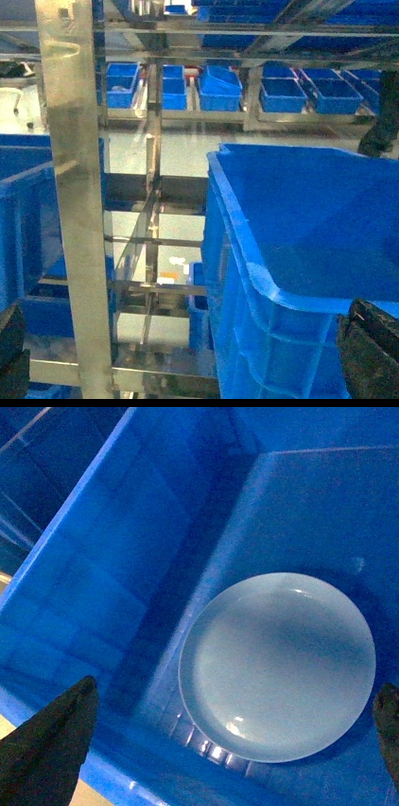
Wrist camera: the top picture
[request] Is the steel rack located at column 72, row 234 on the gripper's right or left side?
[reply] left
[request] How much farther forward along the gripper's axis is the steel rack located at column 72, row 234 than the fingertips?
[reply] 210 mm
